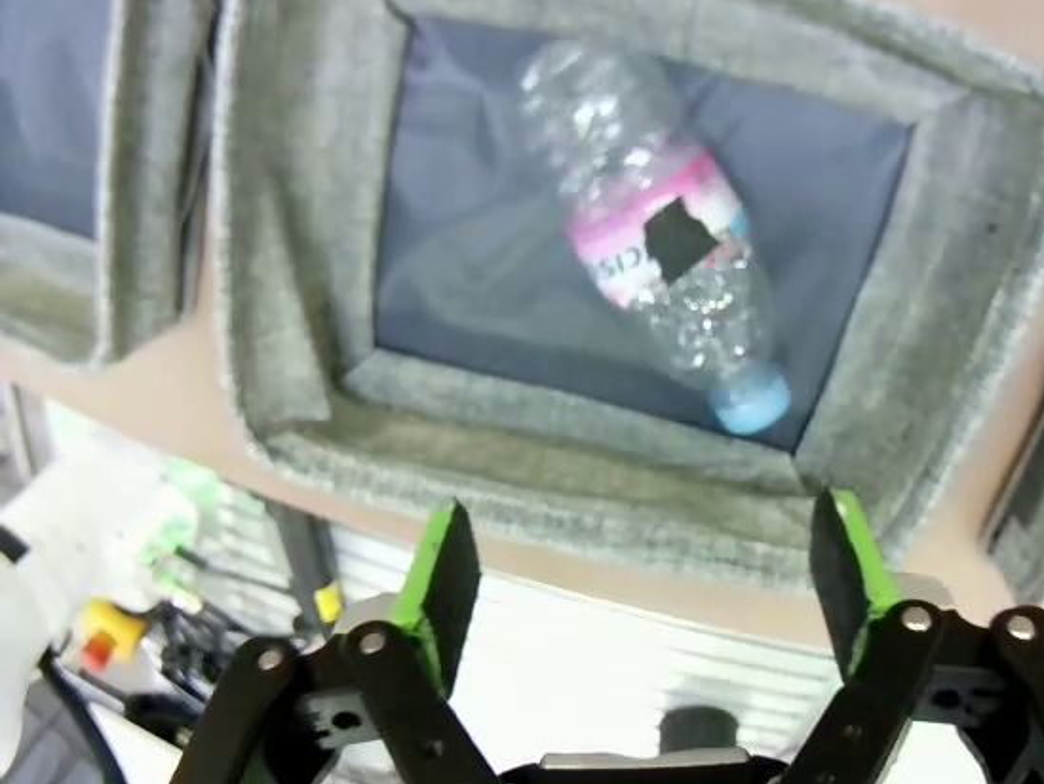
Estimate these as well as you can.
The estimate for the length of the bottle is 17.3 cm.
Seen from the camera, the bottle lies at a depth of 24.1 cm.
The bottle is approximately 6.1 cm in width.
